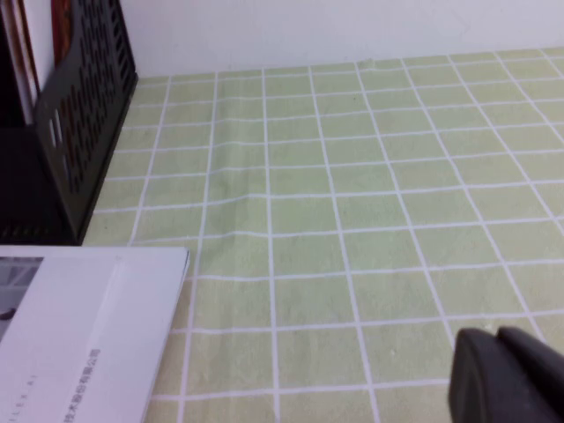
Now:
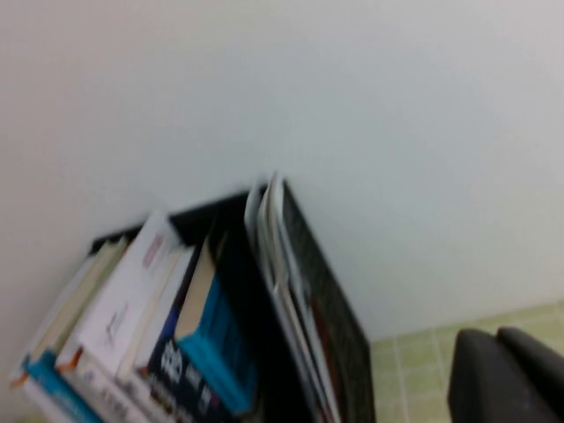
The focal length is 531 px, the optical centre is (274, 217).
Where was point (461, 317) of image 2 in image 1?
[249, 62]
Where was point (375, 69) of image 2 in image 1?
out of view
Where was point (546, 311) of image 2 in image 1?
[341, 70]
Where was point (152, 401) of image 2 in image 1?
out of view
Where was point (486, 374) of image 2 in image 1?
on the gripper
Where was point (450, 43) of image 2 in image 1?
out of view
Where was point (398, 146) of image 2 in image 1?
out of view
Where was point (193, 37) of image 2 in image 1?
out of view
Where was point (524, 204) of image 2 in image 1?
out of view
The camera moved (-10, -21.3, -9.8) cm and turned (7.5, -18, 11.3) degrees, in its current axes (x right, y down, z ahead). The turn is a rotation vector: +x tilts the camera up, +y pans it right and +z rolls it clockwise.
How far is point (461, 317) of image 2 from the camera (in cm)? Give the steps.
In image 1: (249, 62)
Lens distortion: small
With the camera's turn undone = (249, 62) rotated by (-7.5, 18, -11.3) degrees = (393, 123)
Parallax in y = 123 - 317 = -194 px
Pixels from centre = 123 - 217 = -94 px
Depth = (focal length · move down - pixels from centre · move ahead) / parallax = (531 · (-21.3) - (-94) · (-9.8)) / (-194) = (-11310.3 - 921.2) / (-194) = -12231.5 / (-194) = 63.0 cm
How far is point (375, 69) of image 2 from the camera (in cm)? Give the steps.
In image 1: out of view, so can't triangulate
Depth by eye ≈ 46.1 cm
